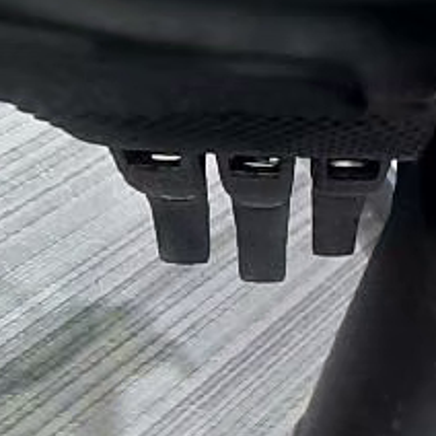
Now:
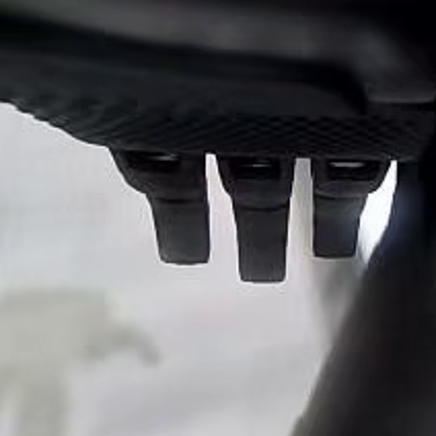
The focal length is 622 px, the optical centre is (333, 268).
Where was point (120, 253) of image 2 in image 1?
out of view
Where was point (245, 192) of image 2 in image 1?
on the gripper
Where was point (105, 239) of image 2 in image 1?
out of view
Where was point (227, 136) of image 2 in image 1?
on the gripper
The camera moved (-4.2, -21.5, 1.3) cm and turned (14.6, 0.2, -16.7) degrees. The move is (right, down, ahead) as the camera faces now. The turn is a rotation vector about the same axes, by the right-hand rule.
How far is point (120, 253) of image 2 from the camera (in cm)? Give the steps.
In image 1: out of view, so can't triangulate
Estimated depth ≈ 61.1 cm
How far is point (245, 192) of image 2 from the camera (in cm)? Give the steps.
In image 1: it moves with the camera, so can't triangulate
Estimated depth ≈ 14.5 cm
